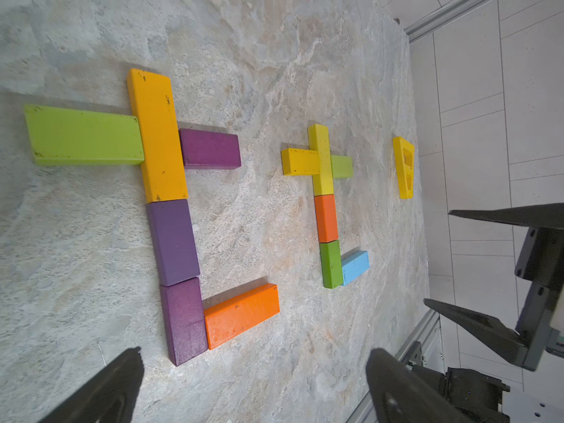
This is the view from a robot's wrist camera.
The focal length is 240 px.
| distance between the surface at column 103, row 316 and the surface at column 129, row 227 (mm) | 58 |
| the surface at column 129, row 227 depth value (mm) | 161 |
| nearer of the surface at column 257, row 103 and the surface at column 423, row 355 | surface at column 257, row 103 |
| the surface at column 295, row 163 distance from viewpoint (mm) | 289 |
| 3D distance between the surface at column 295, row 163 and the surface at column 467, row 24 (mm) | 703 |
| camera range to the surface at column 467, row 24 (mm) | 673 |
| straight-line distance the surface at column 257, row 103 to the surface at column 423, row 355 (mm) | 651 |
| lens-to-surface at column 103, row 316 distance (mm) | 145 |
